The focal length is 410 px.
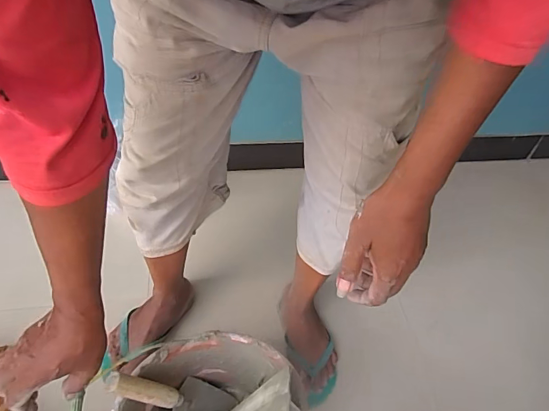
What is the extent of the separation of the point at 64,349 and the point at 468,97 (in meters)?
0.471

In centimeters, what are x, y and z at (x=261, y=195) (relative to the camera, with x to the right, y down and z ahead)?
(-3.2, -2.1, 104.8)

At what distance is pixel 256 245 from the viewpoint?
101.8 cm

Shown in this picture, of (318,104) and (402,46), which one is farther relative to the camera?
(318,104)

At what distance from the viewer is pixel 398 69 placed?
48.2cm

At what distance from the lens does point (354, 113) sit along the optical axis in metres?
0.519

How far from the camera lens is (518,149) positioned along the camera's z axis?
1.423 meters

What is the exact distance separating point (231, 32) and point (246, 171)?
2.016 feet

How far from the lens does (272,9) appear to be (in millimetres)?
441

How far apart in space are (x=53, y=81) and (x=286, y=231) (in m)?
0.734

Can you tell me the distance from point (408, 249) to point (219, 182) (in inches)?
17.52

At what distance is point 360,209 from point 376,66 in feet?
0.590

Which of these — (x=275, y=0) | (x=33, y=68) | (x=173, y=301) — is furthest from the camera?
(x=173, y=301)

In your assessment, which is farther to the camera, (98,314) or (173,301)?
(173,301)

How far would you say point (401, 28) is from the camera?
1.468ft

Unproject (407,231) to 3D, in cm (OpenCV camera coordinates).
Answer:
(13.2, 2.7, 39.8)

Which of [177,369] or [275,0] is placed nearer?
[275,0]

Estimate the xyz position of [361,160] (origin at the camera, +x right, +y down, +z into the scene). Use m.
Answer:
(0.120, -0.059, 0.560)

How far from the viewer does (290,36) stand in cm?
44.9

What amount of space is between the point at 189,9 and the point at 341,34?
161 millimetres

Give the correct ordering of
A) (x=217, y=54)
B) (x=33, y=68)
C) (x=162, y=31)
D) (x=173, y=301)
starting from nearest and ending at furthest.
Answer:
1. (x=33, y=68)
2. (x=162, y=31)
3. (x=217, y=54)
4. (x=173, y=301)

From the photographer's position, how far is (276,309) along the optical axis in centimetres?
95.0

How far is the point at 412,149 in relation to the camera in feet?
1.256
